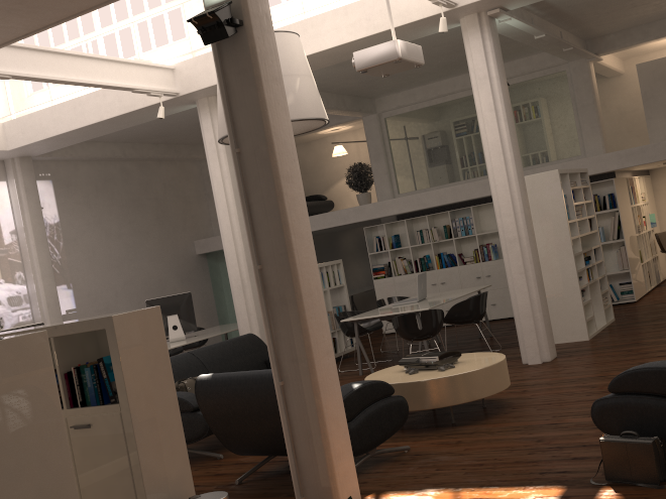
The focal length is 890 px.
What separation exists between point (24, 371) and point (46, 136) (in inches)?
431

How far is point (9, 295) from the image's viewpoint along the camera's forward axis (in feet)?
55.4

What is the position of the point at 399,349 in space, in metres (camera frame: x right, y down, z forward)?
(1.27, 1.93, 17.25)

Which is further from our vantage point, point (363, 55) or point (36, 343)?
point (363, 55)

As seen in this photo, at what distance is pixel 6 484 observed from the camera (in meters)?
5.35

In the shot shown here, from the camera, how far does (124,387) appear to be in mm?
6384

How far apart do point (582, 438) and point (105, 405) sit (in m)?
4.30

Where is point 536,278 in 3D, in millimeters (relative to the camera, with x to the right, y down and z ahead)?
(2855, 413, 12644)

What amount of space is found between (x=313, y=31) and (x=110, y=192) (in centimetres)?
840

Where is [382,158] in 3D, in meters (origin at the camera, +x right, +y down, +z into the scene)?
(1.14, -2.07, 20.51)

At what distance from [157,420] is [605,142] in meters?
14.0

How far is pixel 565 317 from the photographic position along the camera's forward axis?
14.1 meters

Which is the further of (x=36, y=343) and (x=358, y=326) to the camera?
(x=358, y=326)

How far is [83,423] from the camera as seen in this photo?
660cm

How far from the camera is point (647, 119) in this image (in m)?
18.3

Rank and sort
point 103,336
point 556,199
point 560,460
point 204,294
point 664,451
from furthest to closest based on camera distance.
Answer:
point 204,294
point 556,199
point 560,460
point 103,336
point 664,451

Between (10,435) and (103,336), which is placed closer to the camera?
(10,435)

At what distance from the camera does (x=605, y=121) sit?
22.0m

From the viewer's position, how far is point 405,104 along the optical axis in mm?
20145

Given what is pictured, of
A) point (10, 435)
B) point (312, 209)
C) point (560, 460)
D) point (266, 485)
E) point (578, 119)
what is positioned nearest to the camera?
point (10, 435)

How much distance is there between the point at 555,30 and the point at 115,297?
10.5m

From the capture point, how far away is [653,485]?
6396 millimetres

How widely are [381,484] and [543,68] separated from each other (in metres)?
12.9
